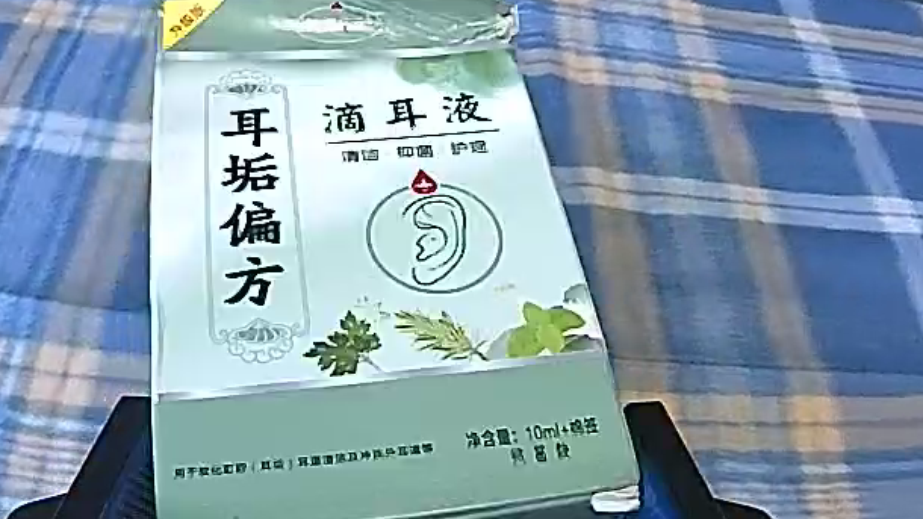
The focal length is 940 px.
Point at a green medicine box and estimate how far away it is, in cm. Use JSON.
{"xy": [383, 374], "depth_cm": 10.9}
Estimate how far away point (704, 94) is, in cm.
25.7
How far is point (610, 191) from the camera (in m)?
0.222
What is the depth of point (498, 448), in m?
0.103
